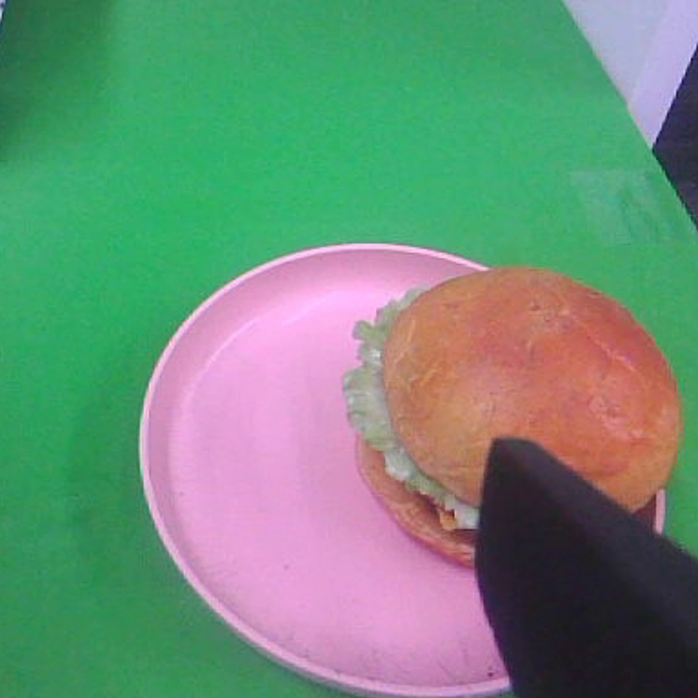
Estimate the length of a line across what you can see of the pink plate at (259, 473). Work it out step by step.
Physical size: about 19.5 cm
Edges: (304, 250), (331, 686)
Size in the image = sqrt((331 - 304)^2 + (686 - 250)^2) = 437 px
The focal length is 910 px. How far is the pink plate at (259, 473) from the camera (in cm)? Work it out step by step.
Distance = focal length * physical size / size in the image = 910 * 19.5 / 437 = 40.6 cm
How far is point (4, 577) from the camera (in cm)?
37.0
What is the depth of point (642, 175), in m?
0.520
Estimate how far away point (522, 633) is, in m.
0.109
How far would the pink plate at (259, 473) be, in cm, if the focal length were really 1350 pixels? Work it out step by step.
Distance = focal length * physical size / size in the image = 1350 * 19.5 / 437 = 60.2 cm
